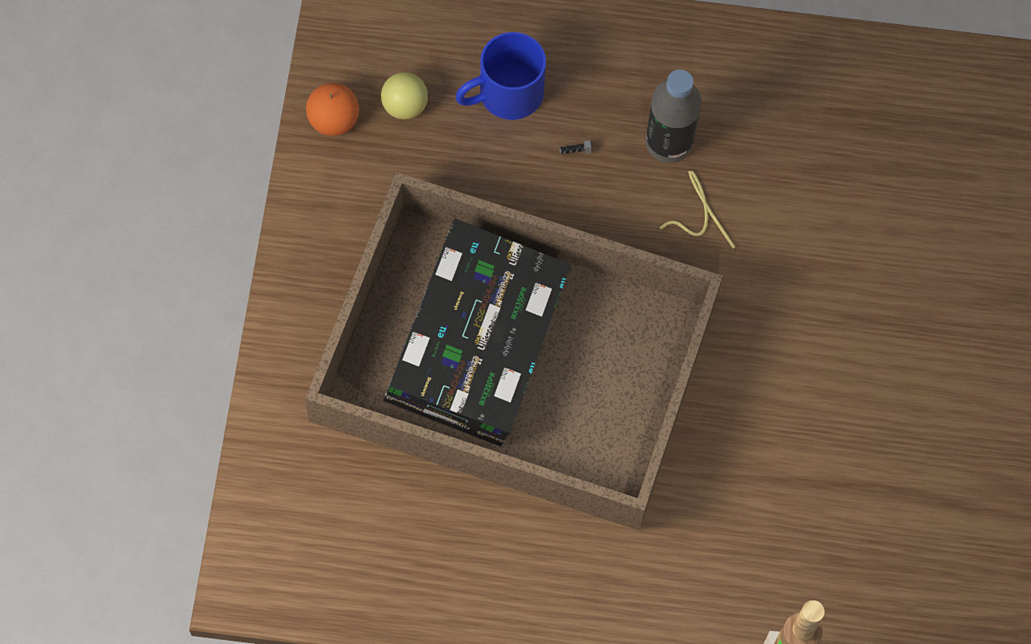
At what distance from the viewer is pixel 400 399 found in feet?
8.660

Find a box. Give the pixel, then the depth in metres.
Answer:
(478, 332), 2.651 metres

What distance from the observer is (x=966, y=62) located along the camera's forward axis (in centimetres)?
288.0

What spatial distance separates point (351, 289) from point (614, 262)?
31.0cm

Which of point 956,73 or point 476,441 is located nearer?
point 476,441

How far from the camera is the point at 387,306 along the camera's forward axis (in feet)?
8.974

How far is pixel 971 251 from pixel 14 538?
4.974ft

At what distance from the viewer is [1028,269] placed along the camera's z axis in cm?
277.5

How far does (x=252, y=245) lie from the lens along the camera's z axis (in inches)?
143.91

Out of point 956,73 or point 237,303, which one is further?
point 237,303

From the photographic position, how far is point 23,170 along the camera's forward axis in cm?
369.6

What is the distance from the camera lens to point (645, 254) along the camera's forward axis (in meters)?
2.689

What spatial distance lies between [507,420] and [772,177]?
1.539ft

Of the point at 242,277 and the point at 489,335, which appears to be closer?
the point at 489,335

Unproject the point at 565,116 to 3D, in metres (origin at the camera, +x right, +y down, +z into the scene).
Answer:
(0.060, -0.251, 2.839)

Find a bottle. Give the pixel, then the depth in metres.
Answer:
(673, 117), 2.715 metres

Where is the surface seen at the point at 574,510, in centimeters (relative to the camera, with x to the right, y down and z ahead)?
(6.7, 21.5, 264.8)

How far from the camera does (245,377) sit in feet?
8.859

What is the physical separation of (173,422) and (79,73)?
626 mm
